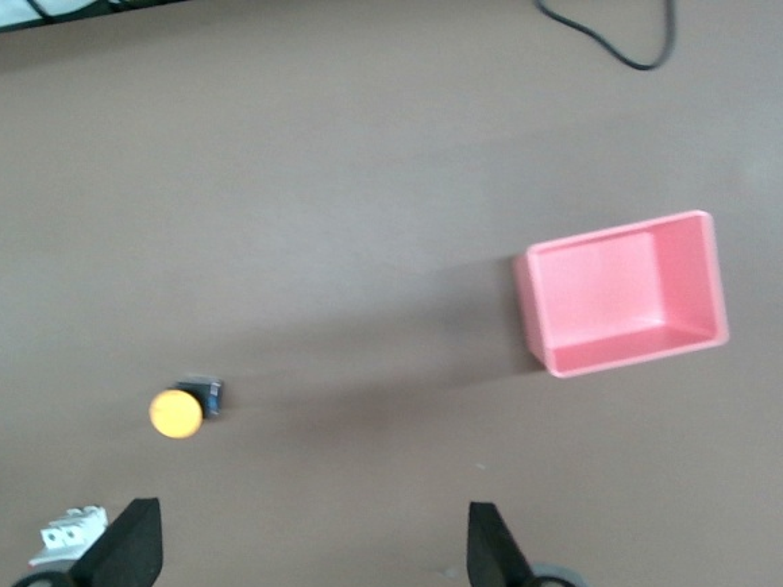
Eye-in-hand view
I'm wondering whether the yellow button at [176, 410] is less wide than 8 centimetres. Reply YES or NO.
YES
